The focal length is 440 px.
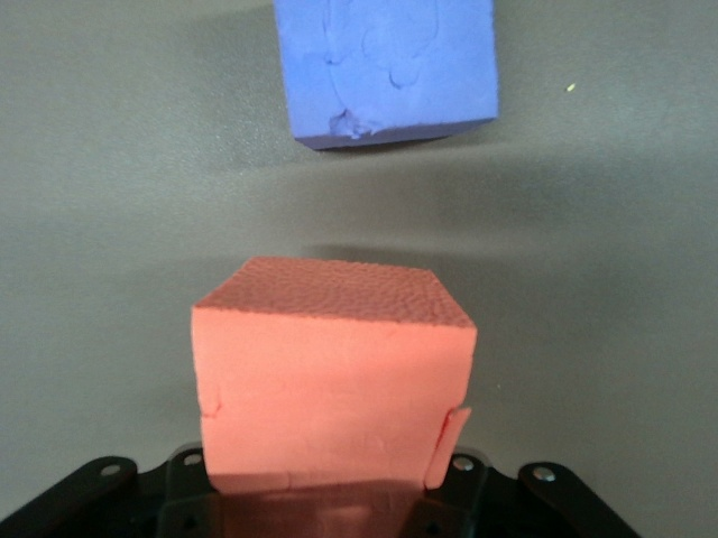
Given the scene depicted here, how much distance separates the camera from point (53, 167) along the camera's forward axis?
0.185m

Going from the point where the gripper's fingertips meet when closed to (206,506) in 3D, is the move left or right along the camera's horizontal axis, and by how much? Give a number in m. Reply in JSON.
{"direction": "left", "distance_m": 0.023}

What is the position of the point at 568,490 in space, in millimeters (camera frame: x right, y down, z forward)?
(48, 51, 101)

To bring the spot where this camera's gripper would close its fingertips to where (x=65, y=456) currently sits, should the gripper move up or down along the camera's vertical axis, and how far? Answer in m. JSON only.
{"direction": "down", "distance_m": 0.029}

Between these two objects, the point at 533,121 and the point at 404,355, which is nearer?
the point at 404,355

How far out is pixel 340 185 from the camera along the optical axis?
0.617 ft

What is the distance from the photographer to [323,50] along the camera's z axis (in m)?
0.124

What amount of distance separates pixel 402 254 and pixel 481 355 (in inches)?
2.45

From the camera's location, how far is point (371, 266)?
0.523ft

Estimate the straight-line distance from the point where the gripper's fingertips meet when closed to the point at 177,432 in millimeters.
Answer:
96

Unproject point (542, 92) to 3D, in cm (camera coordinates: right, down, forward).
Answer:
(7.5, -7.6, 18.1)

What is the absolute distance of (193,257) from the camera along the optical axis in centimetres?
19.4

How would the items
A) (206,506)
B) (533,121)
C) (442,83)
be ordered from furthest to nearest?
(533,121) > (442,83) > (206,506)

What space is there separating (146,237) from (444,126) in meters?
0.137

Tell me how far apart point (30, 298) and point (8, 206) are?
4.2cm

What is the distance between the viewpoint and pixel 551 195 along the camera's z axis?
0.624 ft

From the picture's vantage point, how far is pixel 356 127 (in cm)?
12.9

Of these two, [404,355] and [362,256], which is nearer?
[404,355]

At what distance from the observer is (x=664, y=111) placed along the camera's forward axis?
0.183m

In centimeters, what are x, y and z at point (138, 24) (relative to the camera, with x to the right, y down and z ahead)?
(-9.0, -10.0, 17.3)

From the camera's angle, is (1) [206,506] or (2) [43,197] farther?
(2) [43,197]

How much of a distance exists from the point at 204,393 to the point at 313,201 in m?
0.110

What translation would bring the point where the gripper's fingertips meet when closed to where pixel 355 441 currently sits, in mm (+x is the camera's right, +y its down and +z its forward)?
(9, -23, -61)

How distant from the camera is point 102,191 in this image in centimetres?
18.7

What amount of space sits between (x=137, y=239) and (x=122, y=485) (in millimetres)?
115

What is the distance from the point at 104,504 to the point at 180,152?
5.32 inches

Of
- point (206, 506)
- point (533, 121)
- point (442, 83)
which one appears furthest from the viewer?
point (533, 121)
